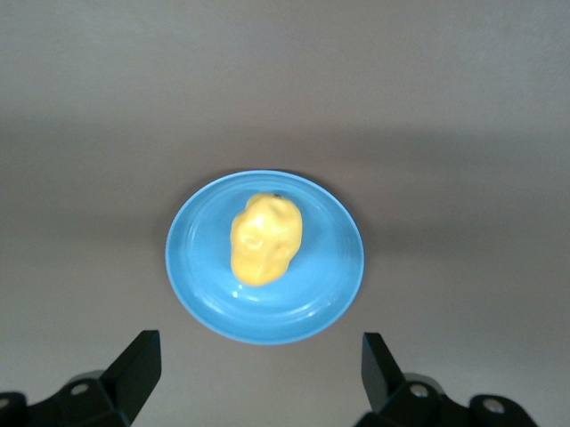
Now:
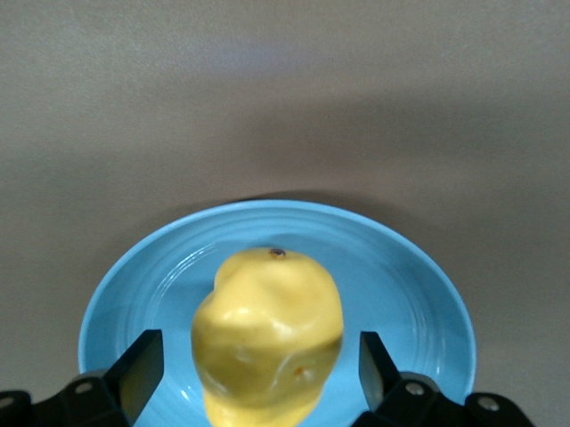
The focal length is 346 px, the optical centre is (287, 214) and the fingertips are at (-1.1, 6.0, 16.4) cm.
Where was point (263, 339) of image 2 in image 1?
[267, 230]
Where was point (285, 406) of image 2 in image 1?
[271, 262]
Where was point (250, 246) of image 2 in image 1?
[263, 192]
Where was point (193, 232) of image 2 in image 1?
[236, 182]
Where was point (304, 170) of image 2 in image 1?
[295, 159]
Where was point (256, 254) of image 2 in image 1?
[267, 194]
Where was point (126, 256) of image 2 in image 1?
[204, 188]
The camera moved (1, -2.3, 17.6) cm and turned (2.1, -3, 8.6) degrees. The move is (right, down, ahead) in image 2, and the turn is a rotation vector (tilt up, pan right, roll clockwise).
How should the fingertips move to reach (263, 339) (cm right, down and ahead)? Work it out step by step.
Same point in image 1: (267, 230)
Lens distortion: small
Corrected for the turn = (267, 230) rotated by (-2.1, 3, -8.6) degrees = (289, 244)
Parallax in y = 244 - 339 = -95 px
Pixels from centre = 244 - 214 = 30 px
Depth = (focal length * move down - pixels from centre * move ahead) / parallax = (346 * (-2.3) - 30 * 17.6) / (-95) = (-795.8 - 528) / (-95) = -1323.8 / (-95) = 13.9 cm
Right of the camera = (x - centre x) * depth / focal length = (263 - 287) * 13.9 / 346 = -1.0 cm
Down from the camera = (y - centre y) * depth / focal length = (339 - 214) * 13.9 / 346 = 5.0 cm
From the fingertips = (right, down, depth) - fingertips = (-1.0, 5.0, 13.9) - (-1.1, 6.0, 16.4) = (0.1, -1.0, -2.5) cm
Between the fingers? maybe
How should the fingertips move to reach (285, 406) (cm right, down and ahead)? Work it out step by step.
Same point in image 1: (271, 262)
Lens distortion: small
Corrected for the turn = (271, 262) rotated by (-2.1, 3, -8.6) degrees = (297, 275)
Parallax in y = 275 - 406 = -131 px
Pixels from centre = 275 - 214 = 61 px
Depth = (focal length * move down - pixels from centre * move ahead) / parallax = (346 * (-2.3) - 61 * 17.6) / (-131) = (-795.8 - 1073.6) / (-131) = -1869.4 / (-131) = 14.3 cm
Right of the camera = (x - centre x) * depth / focal length = (285 - 287) * 14.3 / 346 = -0.1 cm
Down from the camera = (y - centre y) * depth / focal length = (406 - 214) * 14.3 / 346 = 7.9 cm
From the fingertips = (right, down, depth) - fingertips = (-0.1, 7.9, 14.3) - (-1.1, 6.0, 16.4) = (1.0, 1.9, -2.1) cm
Between the fingers? maybe
